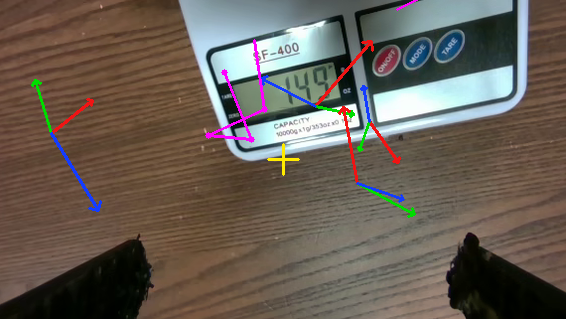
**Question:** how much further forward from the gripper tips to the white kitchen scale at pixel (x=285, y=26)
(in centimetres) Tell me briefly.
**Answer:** Approx. 8.7cm.

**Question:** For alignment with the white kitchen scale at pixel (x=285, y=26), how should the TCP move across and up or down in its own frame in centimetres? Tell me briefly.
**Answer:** 1.0cm to the left and 5.6cm up should do it.

